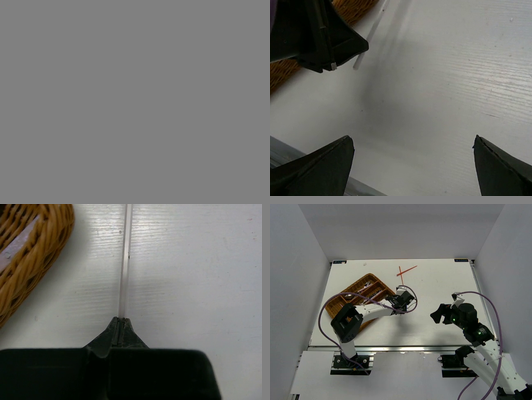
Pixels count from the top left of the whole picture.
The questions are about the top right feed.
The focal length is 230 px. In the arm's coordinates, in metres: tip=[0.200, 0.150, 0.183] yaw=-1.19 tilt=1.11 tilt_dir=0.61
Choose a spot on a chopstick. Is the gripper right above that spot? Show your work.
Chopstick: pixel (376, 23)
Spot straight below the gripper: (473, 148)
Gap right in the picture ≈ -0.158 m
Gap up in the picture ≈ 0.213 m
Picture right, in the arm's axes = (cos(yaw), sin(yaw)) = (cos(-1.19), sin(-1.19)) = (0.372, -0.928)
Picture up, in the arm's axes = (-sin(yaw), cos(yaw)) = (0.928, 0.372)
Move = gap right × picture right + gap up × picture up = -0.158 × (0.372, -0.928) + 0.213 × (0.928, 0.372) = (0.139, 0.226) m
Goal = tip + move = (0.200, 0.150) + (0.139, 0.226) = (0.339, 0.376) m
Distance to move = √(0.139² + 0.226²) = 0.265 m
Lined up (within 0.02 m)? 0.265 ≥ 0.02, so no
